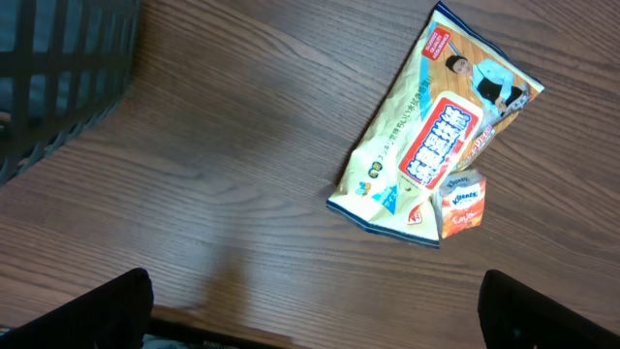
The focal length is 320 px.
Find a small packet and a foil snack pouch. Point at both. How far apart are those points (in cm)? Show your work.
Small packet: at (459, 195), depth ≈ 34.2 cm
Foil snack pouch: at (461, 92), depth ≈ 32.2 cm
Difference across the image ≈ 10.7 cm
Depth difference = 34.2 − 32.2 = 2.0 cm
Straight-line distance = √(difference across the image² + depth difference²) = √(10.7² + 2.0²) = 10.9 cm
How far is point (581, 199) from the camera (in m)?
0.40
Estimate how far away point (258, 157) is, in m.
0.34
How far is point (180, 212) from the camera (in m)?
0.35
